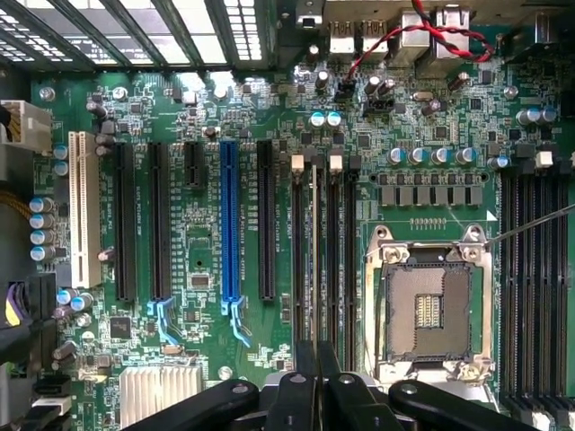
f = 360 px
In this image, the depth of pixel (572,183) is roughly 21 cm.
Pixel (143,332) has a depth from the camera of 21 cm.
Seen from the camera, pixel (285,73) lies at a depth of 21 cm.
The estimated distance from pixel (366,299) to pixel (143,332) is 13 cm.
